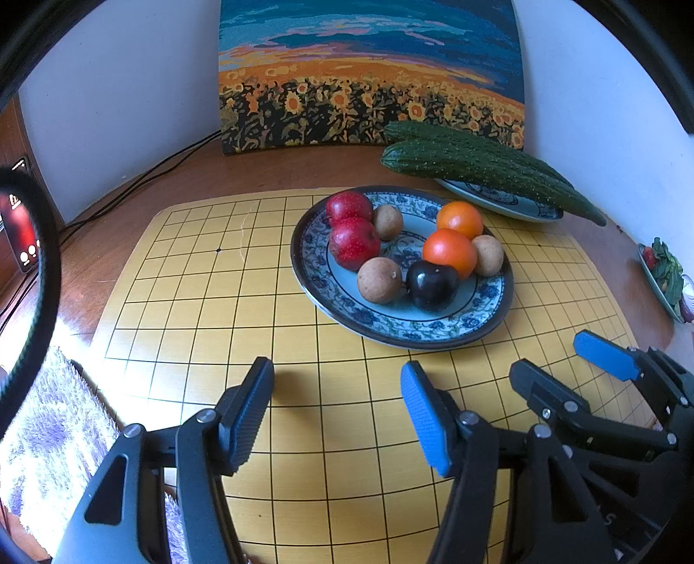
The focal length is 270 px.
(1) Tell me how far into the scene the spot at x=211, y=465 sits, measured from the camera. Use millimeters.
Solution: Estimated at 53 millimeters.
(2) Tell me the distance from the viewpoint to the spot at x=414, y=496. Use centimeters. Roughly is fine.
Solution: Roughly 9 centimeters from the viewpoint.
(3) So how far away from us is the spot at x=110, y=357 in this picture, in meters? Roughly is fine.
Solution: Roughly 0.12 meters.
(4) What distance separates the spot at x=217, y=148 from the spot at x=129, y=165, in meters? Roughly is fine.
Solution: My estimate is 0.16 meters.
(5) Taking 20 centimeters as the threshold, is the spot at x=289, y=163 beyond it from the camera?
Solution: yep
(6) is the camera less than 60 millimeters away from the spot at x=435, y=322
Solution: nope
